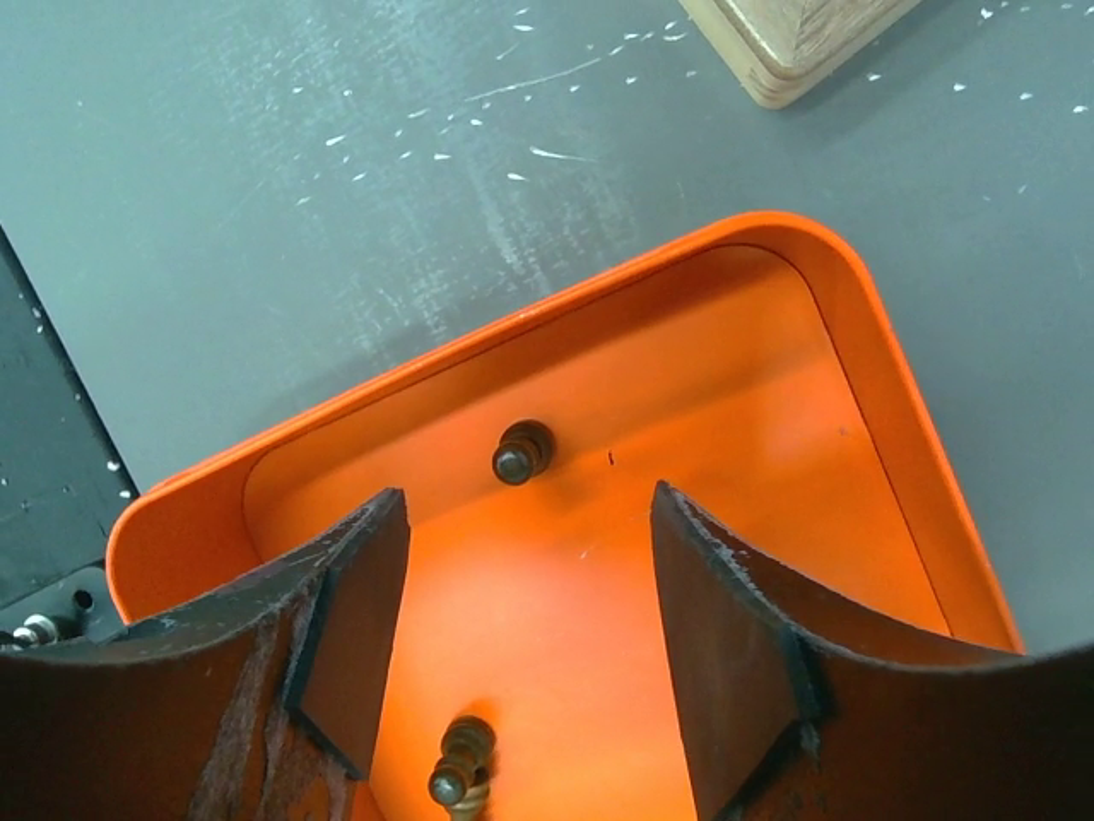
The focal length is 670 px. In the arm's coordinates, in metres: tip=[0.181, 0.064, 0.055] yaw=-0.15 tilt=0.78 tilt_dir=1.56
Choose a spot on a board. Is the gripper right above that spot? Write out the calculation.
Board: pixel (780, 47)
Where the gripper would land: (553, 470)
Error right in the picture ≈ 0.054 m
Error up in the picture ≈ 0.104 m
Picture right, in the arm's axes = (cos(yaw), sin(yaw)) = (cos(-0.15), sin(-0.15)) = (0.989, -0.149)
Picture up, in the arm's axes = (-sin(yaw), cos(yaw)) = (0.149, 0.989)
Move = error right × picture right + error up × picture up = 0.054 × (0.989, -0.149) + 0.104 × (0.149, 0.989) = (0.069, 0.095) m
New position = tip + move = (0.181, 0.064) + (0.069, 0.095) = (0.250, 0.159) m
Distance to move = √(0.069² + 0.095²) = 0.117 m
Lined up (within 0.02 m)? 0.117 ≥ 0.02, so no
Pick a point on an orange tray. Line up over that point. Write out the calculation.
Orange tray: pixel (727, 366)
Where the gripper would land: (553, 470)
Error right in the picture ≈ 0.048 m
Error up in the picture ≈ 0.031 m
Picture right, in the arm's axes = (cos(yaw), sin(yaw)) = (cos(-0.15), sin(-0.15)) = (0.989, -0.149)
Picture up, in the arm's axes = (-sin(yaw), cos(yaw)) = (0.149, 0.989)
Move = error right × picture right + error up × picture up = 0.048 × (0.989, -0.149) + 0.031 × (0.149, 0.989) = (0.052, 0.024) m
New position = tip + move = (0.181, 0.064) + (0.052, 0.024) = (0.233, 0.088) m
Distance to move = √(0.052² + 0.024²) = 0.057 m
Lined up to begin with (within 0.02 m)? 0.057 ≥ 0.02, so no
